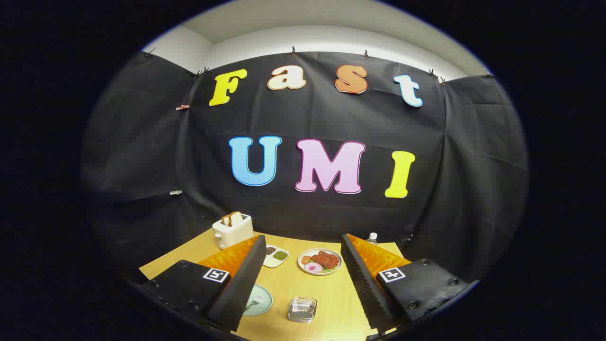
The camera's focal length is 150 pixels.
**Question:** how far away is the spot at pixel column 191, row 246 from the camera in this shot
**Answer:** about 59.0 centimetres

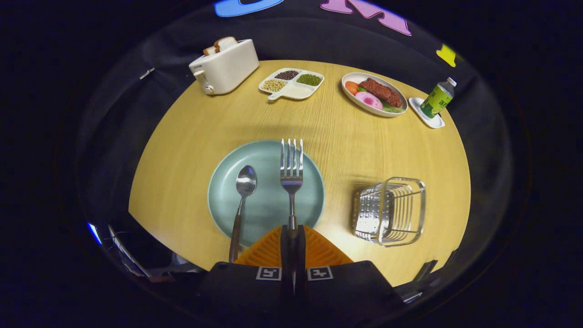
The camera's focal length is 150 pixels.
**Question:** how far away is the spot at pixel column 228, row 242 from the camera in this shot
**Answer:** about 21.9 centimetres

